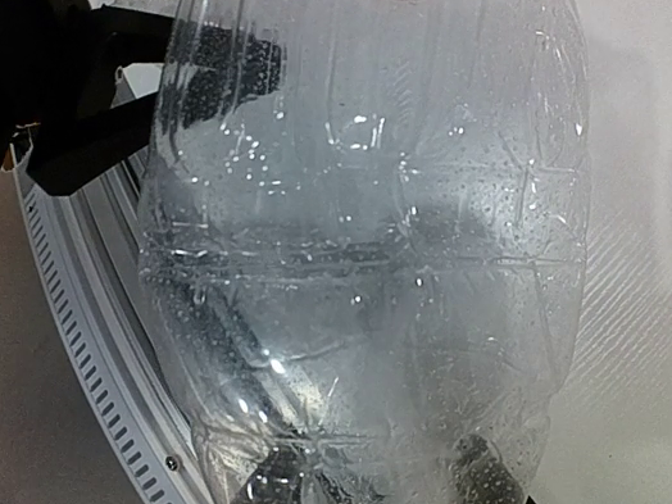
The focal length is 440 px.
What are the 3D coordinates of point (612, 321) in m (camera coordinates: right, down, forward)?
(0.151, 0.040, 0.208)

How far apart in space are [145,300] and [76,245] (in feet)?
0.336

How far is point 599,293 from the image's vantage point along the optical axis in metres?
0.213

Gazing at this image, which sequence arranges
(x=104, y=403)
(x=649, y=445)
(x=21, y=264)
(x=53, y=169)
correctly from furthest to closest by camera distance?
1. (x=21, y=264)
2. (x=104, y=403)
3. (x=649, y=445)
4. (x=53, y=169)

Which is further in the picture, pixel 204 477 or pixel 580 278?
pixel 204 477

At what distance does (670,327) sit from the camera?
195 millimetres

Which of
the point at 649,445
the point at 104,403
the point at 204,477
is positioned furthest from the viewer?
the point at 104,403

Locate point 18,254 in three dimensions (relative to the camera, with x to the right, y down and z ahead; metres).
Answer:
(-0.329, 0.006, 0.378)

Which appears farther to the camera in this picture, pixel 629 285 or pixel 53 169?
pixel 629 285

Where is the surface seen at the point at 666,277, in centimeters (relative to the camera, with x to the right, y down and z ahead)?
(18.5, 1.7, 20.0)

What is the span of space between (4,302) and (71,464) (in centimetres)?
18.8

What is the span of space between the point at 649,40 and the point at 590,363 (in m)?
0.214

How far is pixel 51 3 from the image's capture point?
107 mm

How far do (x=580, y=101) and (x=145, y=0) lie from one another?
40.2cm

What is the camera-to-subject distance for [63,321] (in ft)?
1.105

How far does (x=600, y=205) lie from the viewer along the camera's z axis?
0.219 meters

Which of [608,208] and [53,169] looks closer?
[53,169]

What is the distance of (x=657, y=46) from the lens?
216 mm

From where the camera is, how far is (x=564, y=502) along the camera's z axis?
200 mm

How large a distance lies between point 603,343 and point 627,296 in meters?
0.029

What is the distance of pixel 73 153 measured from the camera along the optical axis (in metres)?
0.127

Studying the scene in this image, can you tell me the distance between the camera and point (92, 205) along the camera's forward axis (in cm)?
34.6

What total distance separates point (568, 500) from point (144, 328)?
30.5 centimetres
